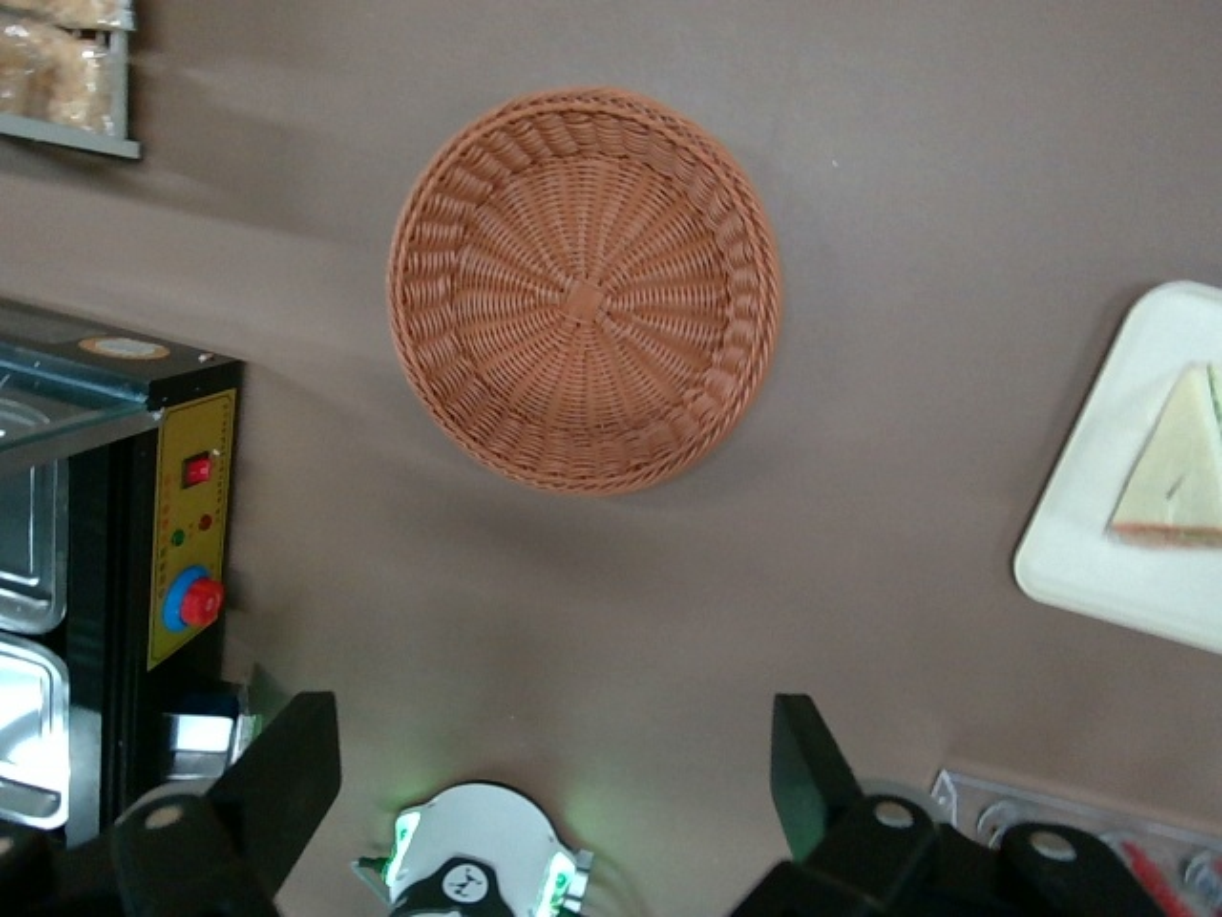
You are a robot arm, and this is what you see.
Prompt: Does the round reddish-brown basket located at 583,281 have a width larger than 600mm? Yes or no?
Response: No.

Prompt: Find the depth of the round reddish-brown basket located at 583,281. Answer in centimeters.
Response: 57.9cm.

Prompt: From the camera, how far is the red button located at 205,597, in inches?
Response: 24.9in.

